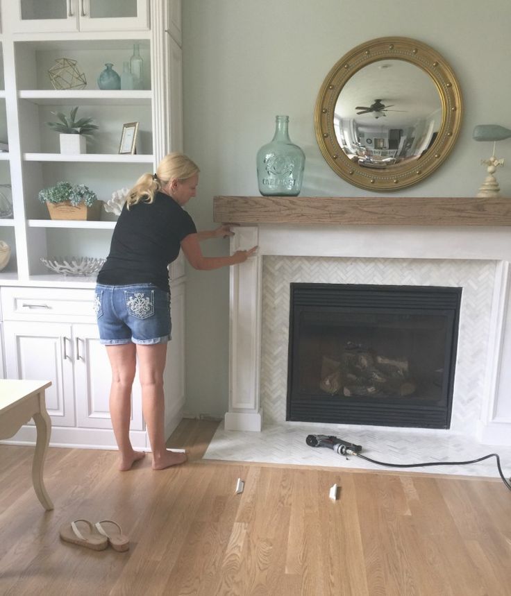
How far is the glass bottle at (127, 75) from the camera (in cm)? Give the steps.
Endpoints: (126, 61), (127, 90)
Real span ≈ 14.4 cm
Apparent span = √((127 - 126)² + (90 - 61)²) = 29 px
Focal length ≈ 480 px
Distance from the camera = focal length · real span / apparent span = 480 · 14.4 / 29 = 238.3 cm
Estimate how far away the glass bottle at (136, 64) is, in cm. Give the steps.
Endpoints: (135, 43), (137, 89)
Real span ≈ 23.5 cm
Apparent span = √((137 - 135)² + (89 - 43)²) = 46 px
Distance from the camera = focal length · real span / apparent span = 480 · 23.5 / 46 = 245.2 cm
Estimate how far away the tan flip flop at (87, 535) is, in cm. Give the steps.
Endpoints: (60, 531), (108, 545)
Real span ≈ 18.5 cm
Apparent span = √((108 - 60)² + (545 - 531)²) = 50 px
Distance from the camera = focal length · real span / apparent span = 480 · 18.5 / 50 = 177.6 cm
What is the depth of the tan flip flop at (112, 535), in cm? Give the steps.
Endpoints: (102, 520), (126, 551)
Real span ≈ 14.2 cm
Apparent span = √((126 - 102)² + (551 - 520)²) = 39 px
Distance from the camera = focal length · real span / apparent span = 480 · 14.2 / 39 = 174.8 cm
